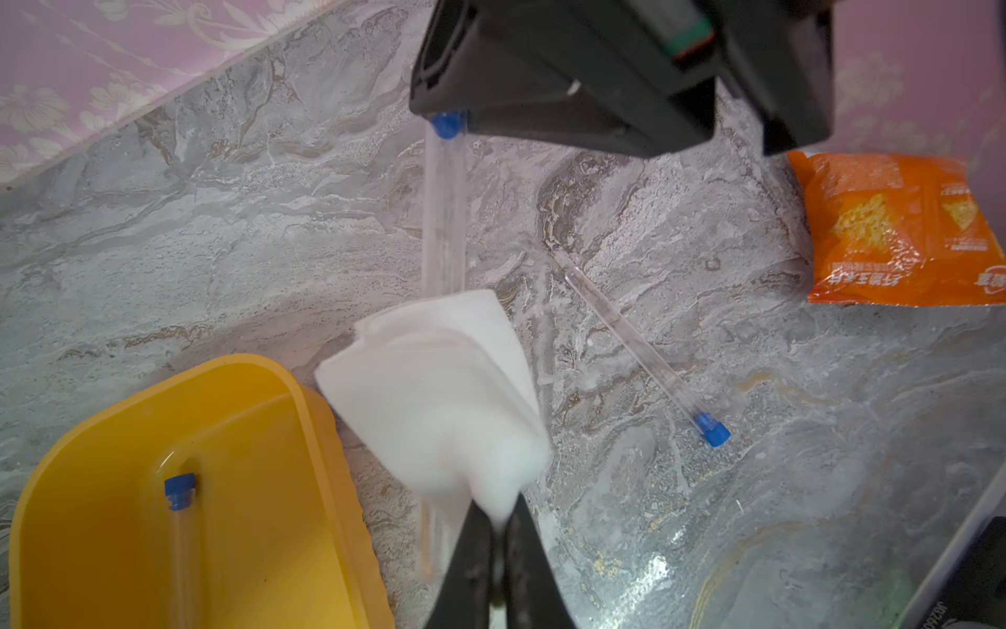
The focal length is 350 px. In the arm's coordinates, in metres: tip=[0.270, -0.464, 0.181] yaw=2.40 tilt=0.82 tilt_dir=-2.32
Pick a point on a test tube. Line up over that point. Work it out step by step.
Test tube: at (682, 396)
Where the gripper would land: (498, 470)
Error right in the image ≈ 0.137 m
Error up in the image ≈ 0.047 m
Image right, in the arm's axes = (cos(yaw), sin(yaw)) = (cos(2.40), sin(2.40)) = (-0.737, 0.675)
Image up, in the arm's axes = (-sin(yaw), cos(yaw)) = (-0.675, -0.737)
Move = error right × image right + error up × image up = 0.137 × (-0.737, 0.675) + 0.047 × (-0.675, -0.737) = (-0.133, 0.058) m
Goal = tip + move = (0.270, -0.464) + (-0.133, 0.058) = (0.137, -0.406) m
Length of the move = √((-0.133)² + 0.058²) = 0.145 m
Lined up before the move (within 0.02 m)? 0.145 ≥ 0.02, so no
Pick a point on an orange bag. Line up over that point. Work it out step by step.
Orange bag: at (906, 247)
Where the gripper would land: (498, 470)
Error right in the image ≈ 0.292 m
Error up in the image ≈ 0.137 m
Image right, in the arm's axes = (cos(yaw), sin(yaw)) = (cos(2.40), sin(2.40)) = (-0.737, 0.675)
Image up, in the arm's axes = (-sin(yaw), cos(yaw)) = (-0.675, -0.737)
Move = error right × image right + error up × image up = 0.292 × (-0.737, 0.675) + 0.137 × (-0.675, -0.737) = (-0.308, 0.096) m
Goal = tip + move = (0.270, -0.464) + (-0.308, 0.096) = (-0.038, -0.368) m
Length of the move = √((-0.308)² + 0.096²) = 0.323 m
Lined up before the move (within 0.02 m)? 0.323 ≥ 0.02, so no
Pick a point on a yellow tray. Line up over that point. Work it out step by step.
Yellow tray: at (228, 422)
Where the gripper would land: (498, 470)
Error right in the image ≈ -0.201 m
Error up in the image ≈ 0.033 m
Image right, in the arm's axes = (cos(yaw), sin(yaw)) = (cos(2.40), sin(2.40)) = (-0.737, 0.675)
Image up, in the arm's axes = (-sin(yaw), cos(yaw)) = (-0.675, -0.737)
Move = error right × image right + error up × image up = -0.201 × (-0.737, 0.675) + 0.033 × (-0.675, -0.737) = (0.126, -0.160) m
Goal = tip + move = (0.270, -0.464) + (0.126, -0.160) = (0.396, -0.624) m
Length of the move = √(0.126² + (-0.160)²) = 0.204 m
Lined up before the move (within 0.02 m)? 0.204 ≥ 0.02, so no
